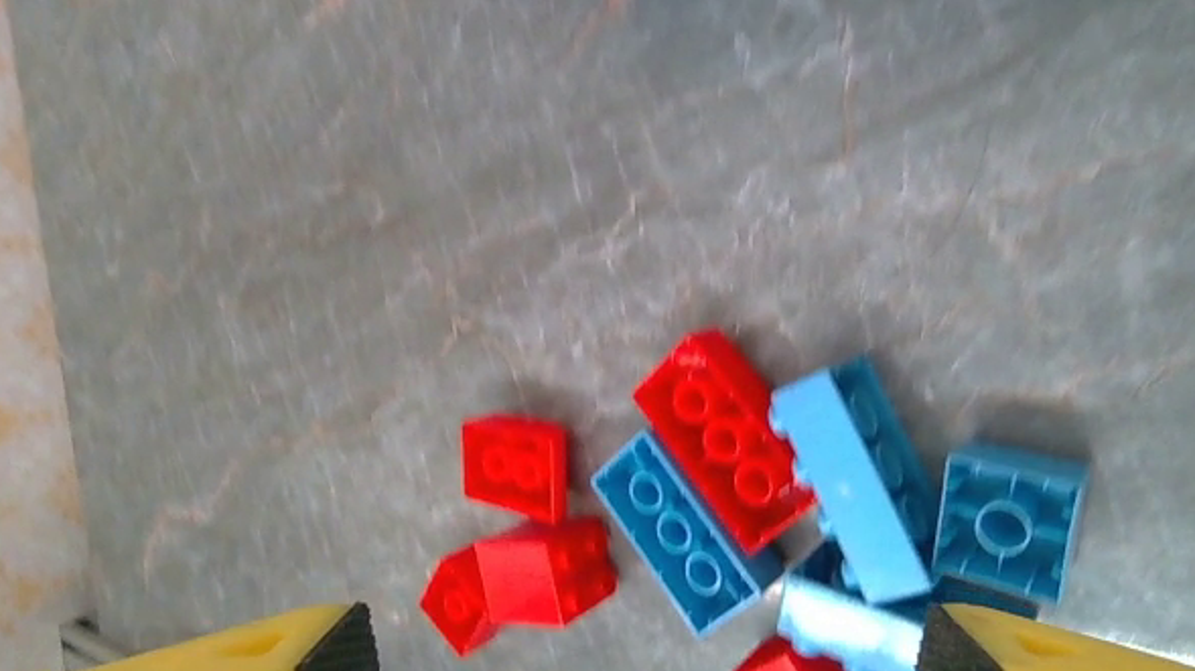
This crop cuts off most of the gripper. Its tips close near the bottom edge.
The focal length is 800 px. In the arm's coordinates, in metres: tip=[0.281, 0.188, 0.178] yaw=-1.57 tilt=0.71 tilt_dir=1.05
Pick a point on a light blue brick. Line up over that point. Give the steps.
Light blue brick: at (859, 461)
Going straight down, the gripper lands at: (986, 411)
Error right in the image ≈ -0.024 m
Error up in the image ≈ -0.011 m
Image right, in the arm's axes = (cos(yaw), sin(yaw)) = (cos(-1.57), sin(-1.57)) = (0.001, -1.000)
Image up, in the arm's axes = (-sin(yaw), cos(yaw)) = (1.000, 0.001)
Move = error right * image right + error up * image up = -0.024 * (0.001, -1.000) + (-0.011) * (1.000, 0.001) = (-0.011, 0.024) m
Goal = tip + move = (0.281, 0.188) + (-0.011, 0.024) = (0.270, 0.212) m
Length of the move = sqrt((-0.011)^2 + 0.024^2) = 0.026 m
Already lined up (within 0.02 m)? 0.026 >= 0.02, so no
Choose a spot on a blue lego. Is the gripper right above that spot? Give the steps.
Blue lego: at (696, 560)
Going straight down, the gripper lands at: (986, 411)
Error right in the image ≈ -0.082 m
Error up in the image ≈ -0.056 m
Image right, in the arm's axes = (cos(yaw), sin(yaw)) = (cos(-1.57), sin(-1.57)) = (0.001, -1.000)
Image up, in the arm's axes = (-sin(yaw), cos(yaw)) = (1.000, 0.001)
Move = error right * image right + error up * image up = -0.082 * (0.001, -1.000) + (-0.056) * (1.000, 0.001) = (-0.056, 0.082) m
Goal = tip + move = (0.281, 0.188) + (-0.056, 0.082) = (0.225, 0.270) m
Length of the move = sqrt((-0.056)^2 + 0.082^2) = 0.099 m
Lined up (within 0.02 m)? 0.099 >= 0.02, so no
